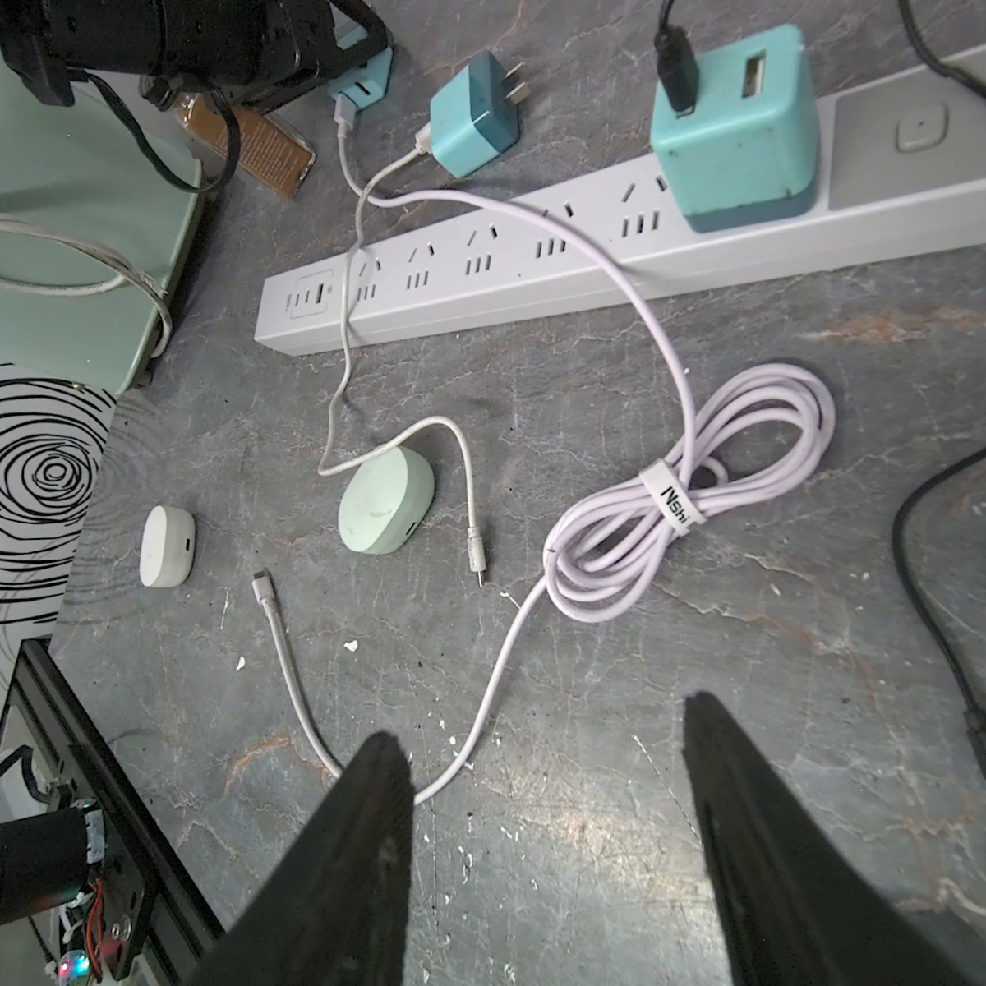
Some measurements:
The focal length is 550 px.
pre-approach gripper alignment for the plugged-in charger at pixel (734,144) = right 2 inches, then up 4 inches
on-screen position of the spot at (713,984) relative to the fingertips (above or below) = below
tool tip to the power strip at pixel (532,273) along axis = 9 inches
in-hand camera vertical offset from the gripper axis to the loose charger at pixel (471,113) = up 5 inches
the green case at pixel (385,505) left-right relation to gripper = left
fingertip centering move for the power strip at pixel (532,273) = left 0 inches, then up 2 inches
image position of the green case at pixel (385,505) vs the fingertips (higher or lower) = higher
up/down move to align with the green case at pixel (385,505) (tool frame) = down 2 inches
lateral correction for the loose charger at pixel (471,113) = left
